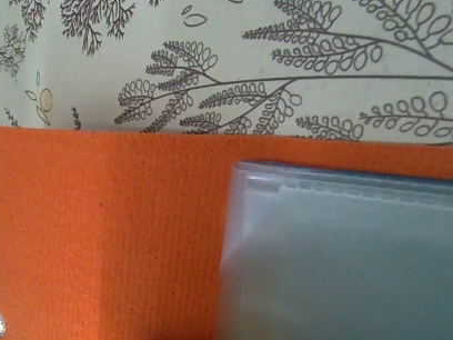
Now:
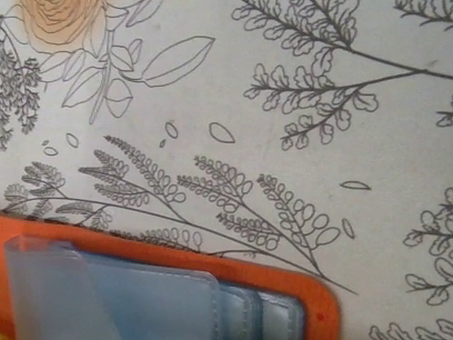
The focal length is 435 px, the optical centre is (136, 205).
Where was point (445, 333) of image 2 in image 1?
out of view
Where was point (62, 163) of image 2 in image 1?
[215, 33]
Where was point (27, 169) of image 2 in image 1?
[155, 55]
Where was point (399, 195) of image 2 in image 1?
out of view
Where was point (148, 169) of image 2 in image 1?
[384, 2]
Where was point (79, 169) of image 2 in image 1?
[244, 34]
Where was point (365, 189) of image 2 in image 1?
out of view
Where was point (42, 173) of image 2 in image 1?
[180, 56]
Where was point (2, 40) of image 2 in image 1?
out of view
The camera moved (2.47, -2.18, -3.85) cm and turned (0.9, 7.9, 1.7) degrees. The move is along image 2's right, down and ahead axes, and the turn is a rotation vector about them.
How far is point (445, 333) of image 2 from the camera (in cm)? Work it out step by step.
In image 1: out of view, so can't triangulate
Estimated depth ≈ 7.2 cm
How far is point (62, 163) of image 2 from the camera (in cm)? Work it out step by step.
In image 1: (215, 33)
Lens distortion: small
Corrected for the turn = (215, 33) rotated by (-0.9, -7.9, -1.7) degrees = (149, 42)
Disparity in y = 42 − 163 = -121 px
Pixels from centre = 42 − 205 = -163 px
Depth = (focal length × move down − pixels from centre × move ahead) / disparity = (435 × (-2.18) − (-163) × (-3.85)) / (-121) = (-948.3 − 627.55) / (-121) = -1575.85 / (-121) = 13.0 cm
